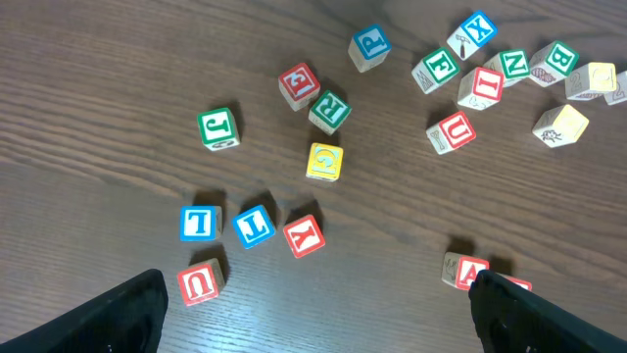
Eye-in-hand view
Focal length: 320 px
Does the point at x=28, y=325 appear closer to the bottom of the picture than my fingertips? Yes.
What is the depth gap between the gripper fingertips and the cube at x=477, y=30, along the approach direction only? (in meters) Looks like 0.281 m.
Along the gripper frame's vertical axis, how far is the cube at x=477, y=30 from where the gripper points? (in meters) The up/down move of the end effector in its own frame that lines it up with the cube at x=477, y=30 is 0.064 m up.
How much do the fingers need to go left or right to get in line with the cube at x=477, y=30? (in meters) Something like 0.163 m to the right.
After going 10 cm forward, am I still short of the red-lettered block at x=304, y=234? yes
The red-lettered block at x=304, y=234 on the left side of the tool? yes
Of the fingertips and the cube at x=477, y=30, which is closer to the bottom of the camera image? The fingertips are closer to the bottom edge than the cube at x=477, y=30.
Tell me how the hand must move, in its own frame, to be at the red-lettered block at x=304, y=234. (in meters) Move the gripper 0.010 m to the left, 0.101 m down and 0.163 m forward.
